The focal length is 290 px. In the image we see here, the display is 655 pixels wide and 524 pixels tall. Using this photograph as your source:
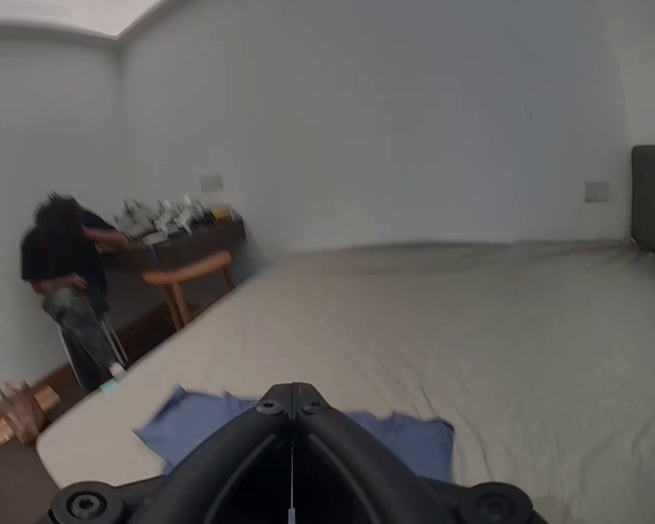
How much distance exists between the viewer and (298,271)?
1194mm

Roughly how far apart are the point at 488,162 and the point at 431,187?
30.9cm

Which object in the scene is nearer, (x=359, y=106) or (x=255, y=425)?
(x=255, y=425)

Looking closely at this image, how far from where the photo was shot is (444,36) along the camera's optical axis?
3.473 feet

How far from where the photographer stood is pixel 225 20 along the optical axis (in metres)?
1.235

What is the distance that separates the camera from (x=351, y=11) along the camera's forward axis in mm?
1106

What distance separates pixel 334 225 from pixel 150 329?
1.546 meters

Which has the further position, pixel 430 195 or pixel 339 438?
pixel 430 195

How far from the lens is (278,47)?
1249mm

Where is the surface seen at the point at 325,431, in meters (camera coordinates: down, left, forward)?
(0.049, -0.001, 0.076)

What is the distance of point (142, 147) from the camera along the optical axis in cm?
164.7

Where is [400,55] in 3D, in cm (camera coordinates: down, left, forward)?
(-96.8, -37.2, 114.8)

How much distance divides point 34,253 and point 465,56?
87.47 inches

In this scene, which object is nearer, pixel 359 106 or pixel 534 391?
pixel 534 391

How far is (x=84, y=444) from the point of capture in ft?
1.200

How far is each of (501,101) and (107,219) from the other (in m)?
2.419

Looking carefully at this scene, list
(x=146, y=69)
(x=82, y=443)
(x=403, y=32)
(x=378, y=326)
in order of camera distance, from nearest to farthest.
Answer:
(x=82, y=443)
(x=378, y=326)
(x=403, y=32)
(x=146, y=69)

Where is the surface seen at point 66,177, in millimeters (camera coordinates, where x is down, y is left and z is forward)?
(-546, 1652, 1316)

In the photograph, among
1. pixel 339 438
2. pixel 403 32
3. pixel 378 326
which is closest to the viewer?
pixel 339 438

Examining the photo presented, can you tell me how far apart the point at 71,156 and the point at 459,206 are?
7.669 feet

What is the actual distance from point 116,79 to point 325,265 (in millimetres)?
2072

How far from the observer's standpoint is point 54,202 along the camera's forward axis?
0.947 m

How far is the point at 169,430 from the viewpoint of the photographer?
0.424m
